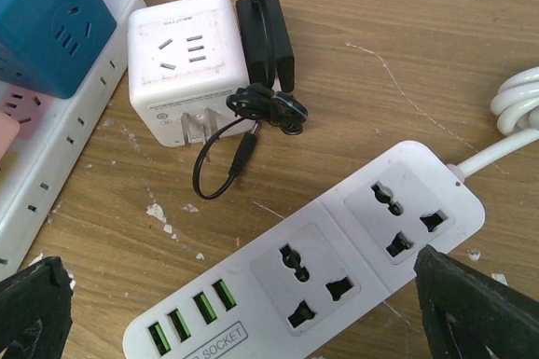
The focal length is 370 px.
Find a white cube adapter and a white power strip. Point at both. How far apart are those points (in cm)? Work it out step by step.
White cube adapter: at (187, 65), depth ≈ 16.8 cm
White power strip: at (276, 299), depth ≈ 14.8 cm
Offset across the image ≈ 10.7 cm
Depth offset = 16.8 - 14.8 = 2.0 cm
Straight-line distance = √(offset across the image² + depth offset²) = √(10.7² + 2.0²) = 10.9 cm
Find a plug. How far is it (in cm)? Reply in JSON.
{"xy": [26, 14], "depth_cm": 16.3}
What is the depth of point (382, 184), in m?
0.162
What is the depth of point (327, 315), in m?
0.143
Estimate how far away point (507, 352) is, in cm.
6.3
